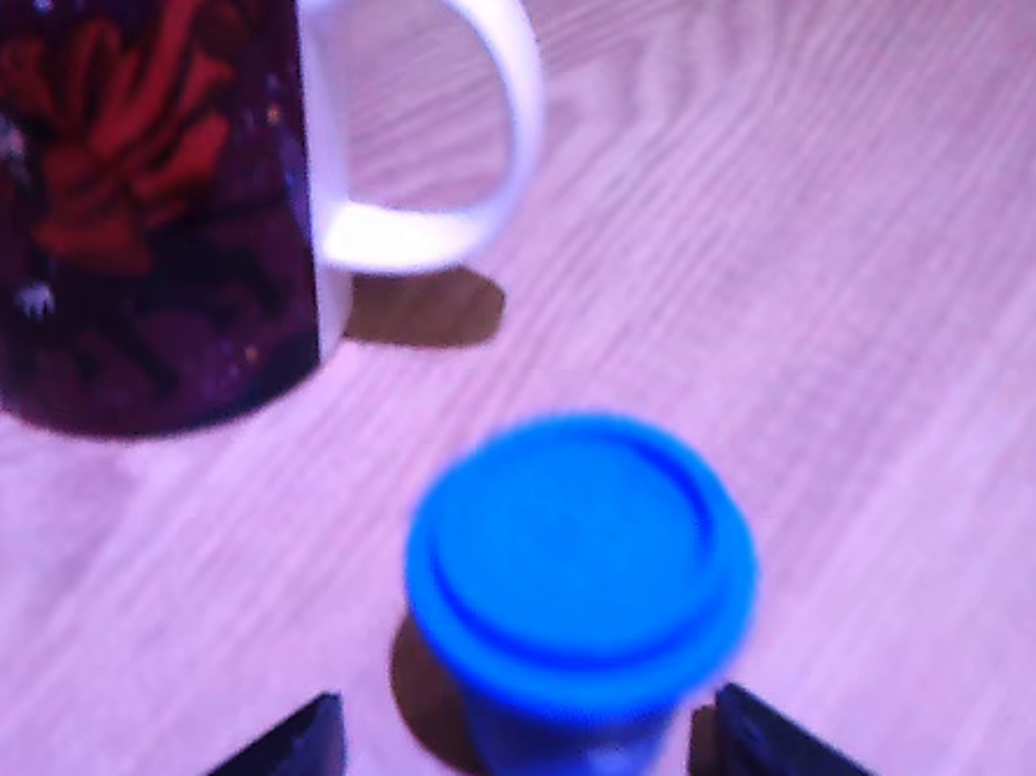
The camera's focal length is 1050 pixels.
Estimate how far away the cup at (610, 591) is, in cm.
11.1
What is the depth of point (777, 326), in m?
0.19
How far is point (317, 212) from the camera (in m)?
0.16
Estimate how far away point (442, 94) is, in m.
0.25
